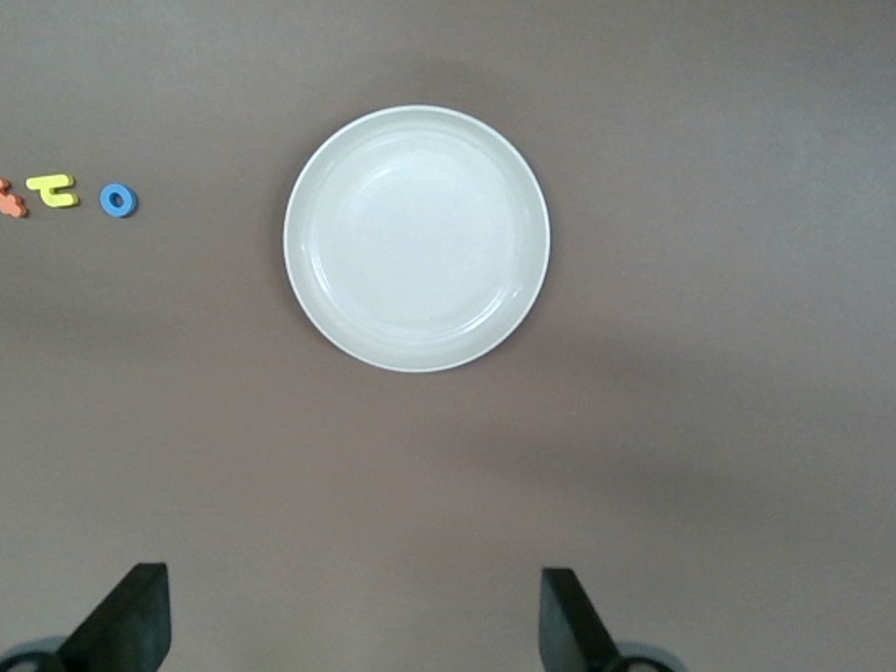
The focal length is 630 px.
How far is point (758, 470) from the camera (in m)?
0.537
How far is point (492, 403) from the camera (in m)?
0.529
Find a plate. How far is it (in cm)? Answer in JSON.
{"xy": [418, 234], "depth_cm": 48.8}
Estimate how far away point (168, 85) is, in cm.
46.9
